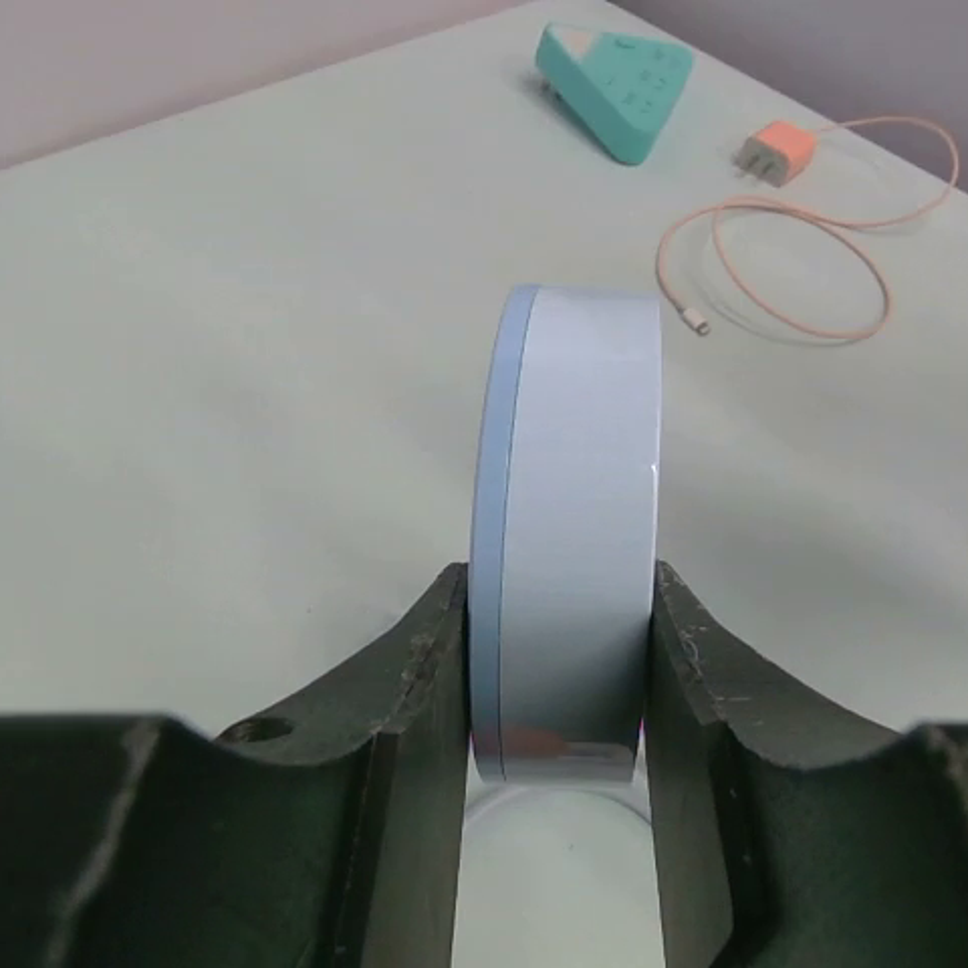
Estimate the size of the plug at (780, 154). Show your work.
Physical size ≈ 5.0 cm
Endpoints: (748, 138), (806, 167)
Apparent size = √((806 − 748)² + (167 − 138)²) = 65 px
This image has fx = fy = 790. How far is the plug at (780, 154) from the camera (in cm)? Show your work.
Depth = focal length × physical size ÷ apparent size = 790 × 5.0 ÷ 65 = 60.8 cm
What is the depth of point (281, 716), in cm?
8.1
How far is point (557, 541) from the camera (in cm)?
12.0
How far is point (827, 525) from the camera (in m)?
0.419
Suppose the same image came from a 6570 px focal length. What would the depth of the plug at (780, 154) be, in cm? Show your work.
Depth = focal length × physical size ÷ apparent size = 6570 × 5.0 ÷ 65 = 505.4 cm
